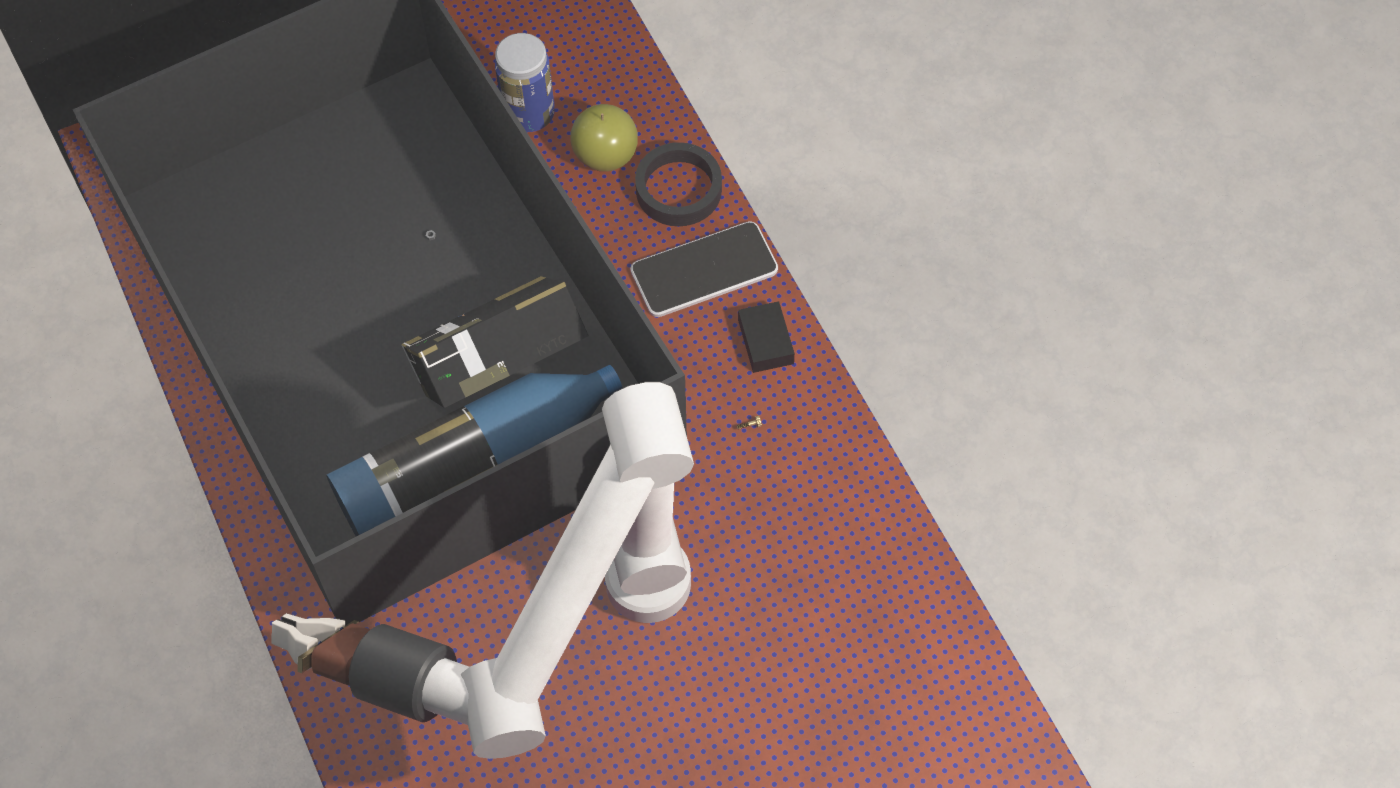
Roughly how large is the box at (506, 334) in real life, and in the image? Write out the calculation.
True size: about 17.8 cm
Endpoints: (417, 378), (573, 302)
Size in pixels = sqrt((573 - 417)^2 + (378 - 302)^2) = 174 px
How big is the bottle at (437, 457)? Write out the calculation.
True size: about 31.5 cm
Endpoints: (340, 506), (613, 369)
Size in pixels = sqrt((613 - 340)^2 + (506 - 369)^2) = 305 px
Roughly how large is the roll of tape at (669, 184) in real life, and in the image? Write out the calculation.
True size: about 9.8 cm
Endpoints: (636, 184), (721, 184)
Size in pixels = 721 - 636 = 85 px
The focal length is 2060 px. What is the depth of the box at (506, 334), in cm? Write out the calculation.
Distance = focal length * true size / size in pixels = 2060 * 17.8 / 174 = 210.7 cm
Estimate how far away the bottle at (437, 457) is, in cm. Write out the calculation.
Distance = focal length * true size / size in pixels = 2060 * 31.5 / 305 = 212.8 cm
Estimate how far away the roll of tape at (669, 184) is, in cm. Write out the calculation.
Distance = focal length * true size / size in pixels = 2060 * 9.8 / 85 = 237.5 cm
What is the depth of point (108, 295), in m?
3.02
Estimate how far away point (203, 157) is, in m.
2.33
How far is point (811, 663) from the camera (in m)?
2.05
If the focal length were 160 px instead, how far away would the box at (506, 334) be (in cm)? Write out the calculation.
Distance = focal length * true size / size in pixels = 160 * 17.8 / 174 = 16.4 cm
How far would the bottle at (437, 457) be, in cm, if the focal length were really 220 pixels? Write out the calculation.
Distance = focal length * true size / size in pixels = 220 * 31.5 / 305 = 22.7 cm
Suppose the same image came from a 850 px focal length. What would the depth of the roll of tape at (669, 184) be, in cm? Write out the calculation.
Distance = focal length * true size / size in pixels = 850 * 9.8 / 85 = 98.0 cm
